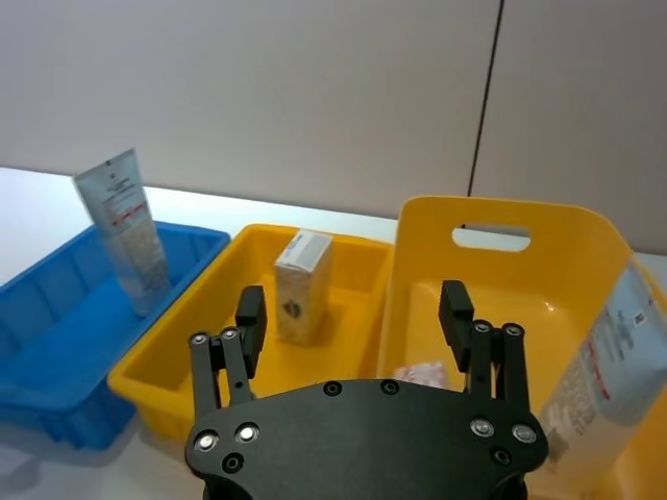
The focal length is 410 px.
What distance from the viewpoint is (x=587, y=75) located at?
0.411 m

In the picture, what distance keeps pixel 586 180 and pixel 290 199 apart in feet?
1.301

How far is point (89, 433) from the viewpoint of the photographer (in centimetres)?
31.5

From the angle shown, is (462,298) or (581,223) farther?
(581,223)

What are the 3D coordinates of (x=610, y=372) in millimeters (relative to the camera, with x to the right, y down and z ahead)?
(149, 67, 220)

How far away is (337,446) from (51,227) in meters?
0.660

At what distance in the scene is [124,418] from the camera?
0.342 metres

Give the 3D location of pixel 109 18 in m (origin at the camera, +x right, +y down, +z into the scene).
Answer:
(-0.302, -0.309, 0.543)

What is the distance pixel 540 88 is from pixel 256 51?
0.334 m

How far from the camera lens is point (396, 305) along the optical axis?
0.442m

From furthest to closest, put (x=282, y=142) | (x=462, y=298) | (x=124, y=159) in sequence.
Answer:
(x=282, y=142) → (x=124, y=159) → (x=462, y=298)

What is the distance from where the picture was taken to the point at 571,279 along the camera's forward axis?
436 mm

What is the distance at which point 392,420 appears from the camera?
109 mm

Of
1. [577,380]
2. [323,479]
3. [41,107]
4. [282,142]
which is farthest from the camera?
[41,107]

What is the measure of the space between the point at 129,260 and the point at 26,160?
562 millimetres

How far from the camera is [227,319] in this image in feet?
1.470

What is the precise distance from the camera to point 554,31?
40.0cm

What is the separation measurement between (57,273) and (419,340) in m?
0.394

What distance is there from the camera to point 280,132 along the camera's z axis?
1.865ft

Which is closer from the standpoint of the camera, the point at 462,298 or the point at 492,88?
the point at 462,298

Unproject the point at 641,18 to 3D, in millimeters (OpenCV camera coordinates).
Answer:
(281, -212, 373)

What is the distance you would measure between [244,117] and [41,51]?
0.333 m

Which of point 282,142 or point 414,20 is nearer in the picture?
point 414,20
